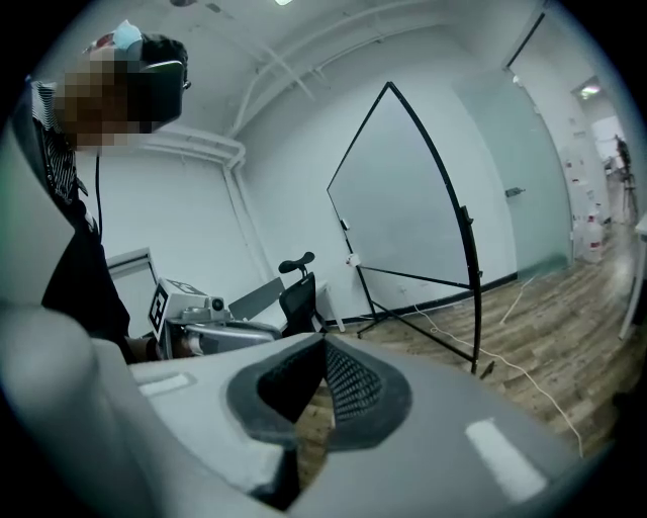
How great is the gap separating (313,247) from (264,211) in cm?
92.0

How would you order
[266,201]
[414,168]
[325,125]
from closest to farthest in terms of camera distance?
[414,168], [325,125], [266,201]

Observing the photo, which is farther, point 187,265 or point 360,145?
point 187,265

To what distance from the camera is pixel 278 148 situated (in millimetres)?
1795

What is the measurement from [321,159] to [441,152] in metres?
1.392

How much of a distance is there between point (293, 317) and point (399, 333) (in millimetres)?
1239

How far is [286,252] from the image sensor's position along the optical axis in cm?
213.4

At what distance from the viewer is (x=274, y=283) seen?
1.865m

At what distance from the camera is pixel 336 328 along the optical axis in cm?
207.8

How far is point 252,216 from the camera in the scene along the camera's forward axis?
2057 mm

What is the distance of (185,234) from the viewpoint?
48.06 inches

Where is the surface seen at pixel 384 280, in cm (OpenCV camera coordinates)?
(73.8, 24.5, 178.3)

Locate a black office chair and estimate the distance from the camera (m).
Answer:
[297,293], 1.199 m

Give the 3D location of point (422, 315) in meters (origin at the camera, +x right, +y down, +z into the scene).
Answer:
(1.238, 0.689, 1.683)

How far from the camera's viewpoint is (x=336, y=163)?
1.637 meters

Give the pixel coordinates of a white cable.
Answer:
[527, 373]

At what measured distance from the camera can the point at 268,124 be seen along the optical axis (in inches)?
68.65

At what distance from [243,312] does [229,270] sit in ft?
1.674

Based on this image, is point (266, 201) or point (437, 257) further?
point (266, 201)
